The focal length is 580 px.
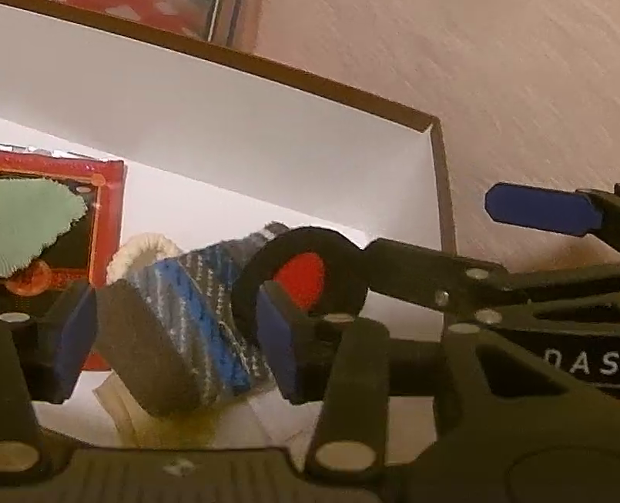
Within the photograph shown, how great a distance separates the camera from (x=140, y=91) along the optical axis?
352mm

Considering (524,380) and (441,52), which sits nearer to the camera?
(524,380)

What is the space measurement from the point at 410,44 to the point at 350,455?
1.187 feet

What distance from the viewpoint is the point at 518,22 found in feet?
1.035

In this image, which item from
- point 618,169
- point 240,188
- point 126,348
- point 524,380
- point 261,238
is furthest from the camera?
point 240,188

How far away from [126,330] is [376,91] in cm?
25.3

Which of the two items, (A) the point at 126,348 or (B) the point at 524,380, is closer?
(B) the point at 524,380

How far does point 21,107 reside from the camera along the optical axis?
0.371m

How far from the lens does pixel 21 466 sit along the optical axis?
0.056 meters

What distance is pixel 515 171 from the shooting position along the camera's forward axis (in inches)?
14.14

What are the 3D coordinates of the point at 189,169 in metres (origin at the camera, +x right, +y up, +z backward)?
(-0.086, 0.059, -0.403)

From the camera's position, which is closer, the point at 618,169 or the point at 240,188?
the point at 618,169

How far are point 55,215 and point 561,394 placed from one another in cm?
33.1

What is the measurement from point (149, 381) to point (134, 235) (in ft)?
0.409

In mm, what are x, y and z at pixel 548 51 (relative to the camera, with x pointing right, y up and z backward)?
(149, 110, -310)

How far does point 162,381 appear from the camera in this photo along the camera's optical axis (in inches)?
10.78

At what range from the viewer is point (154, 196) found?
1.278 ft

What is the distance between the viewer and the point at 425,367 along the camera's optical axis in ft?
0.313

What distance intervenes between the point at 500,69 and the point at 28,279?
31.9 cm

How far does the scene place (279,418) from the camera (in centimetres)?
31.6

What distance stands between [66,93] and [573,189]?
0.341m

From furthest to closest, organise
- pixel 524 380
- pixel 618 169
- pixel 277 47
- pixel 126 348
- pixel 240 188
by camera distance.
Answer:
1. pixel 277 47
2. pixel 240 188
3. pixel 618 169
4. pixel 126 348
5. pixel 524 380

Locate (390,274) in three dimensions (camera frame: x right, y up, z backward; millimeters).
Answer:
(29, -9, -203)
